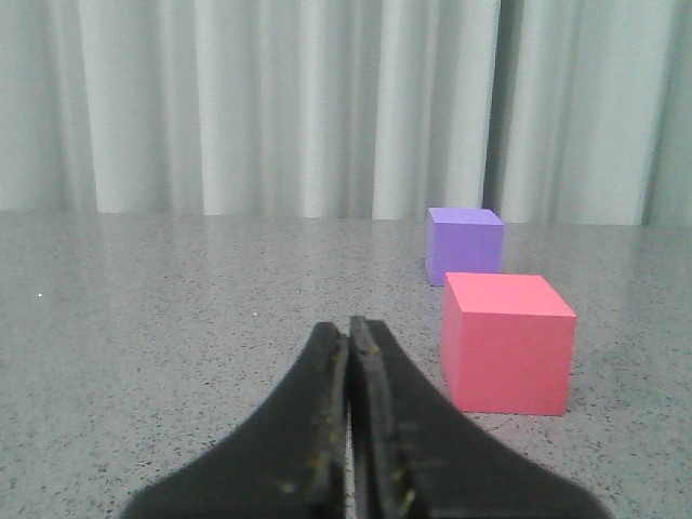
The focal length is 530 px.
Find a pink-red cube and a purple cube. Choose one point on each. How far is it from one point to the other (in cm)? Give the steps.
Pink-red cube: pixel (507, 341), depth ≈ 28.4 cm
Purple cube: pixel (464, 244), depth ≈ 47.1 cm
Offset in the image plane ≈ 5.1 cm
Depth offset = 47.1 - 28.4 = 18.7 cm
Distance = √(offset in the image plane² + depth offset²) = √(5.1² + 18.7²) = 19.4 cm
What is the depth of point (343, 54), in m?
0.690
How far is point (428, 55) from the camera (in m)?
0.688
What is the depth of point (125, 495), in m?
0.232
